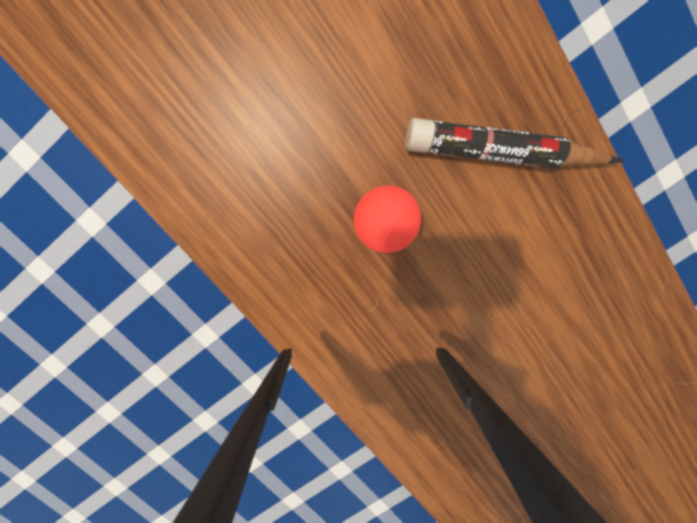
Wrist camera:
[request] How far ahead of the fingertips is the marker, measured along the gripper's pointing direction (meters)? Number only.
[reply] 0.033
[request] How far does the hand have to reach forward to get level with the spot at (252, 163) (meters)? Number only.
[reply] 0.051
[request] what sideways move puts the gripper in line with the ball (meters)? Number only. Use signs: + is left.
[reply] -0.012
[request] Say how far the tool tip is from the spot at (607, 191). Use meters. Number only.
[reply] 0.192
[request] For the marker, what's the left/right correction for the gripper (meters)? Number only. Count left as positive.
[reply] -0.080
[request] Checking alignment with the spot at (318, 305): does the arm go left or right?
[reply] left
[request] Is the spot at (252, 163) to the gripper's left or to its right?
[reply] left
